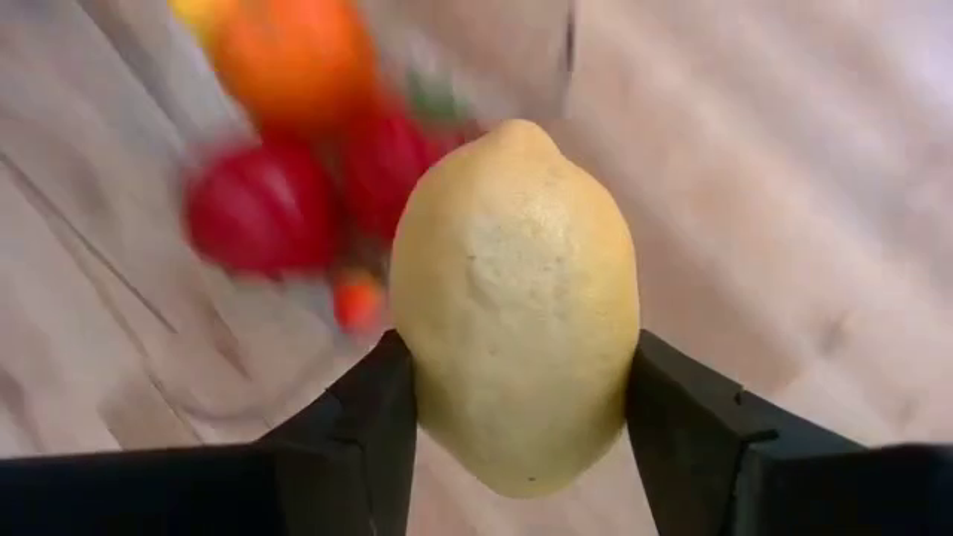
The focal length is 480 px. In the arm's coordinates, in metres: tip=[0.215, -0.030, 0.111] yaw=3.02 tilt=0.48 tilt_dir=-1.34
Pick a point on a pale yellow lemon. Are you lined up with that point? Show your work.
Pale yellow lemon: at (512, 304)
Where the gripper would land: (532, 352)
Offset right in the picture ≈ -0.001 m
Offset up in the picture ≈ 0.010 m
Picture right, in the arm's axes = (cos(yaw), sin(yaw)) = (cos(3.02), sin(3.02)) = (-0.993, 0.121)
Picture up, in the arm's axes = (-sin(yaw), cos(yaw)) = (-0.121, -0.993)
Move = offset right × picture right + offset up × picture up = -0.001 × (-0.993, 0.121) + 0.010 × (-0.121, -0.993) = (0.000, -0.010) m
Target = tip + move = (0.215, -0.030) + (0.000, -0.010) = (0.215, -0.040) m
Length of the move = √(0.000² + (-0.010)²) = 0.010 m
Lined up (within 0.02 m)? 0.010 < 0.02, so yes
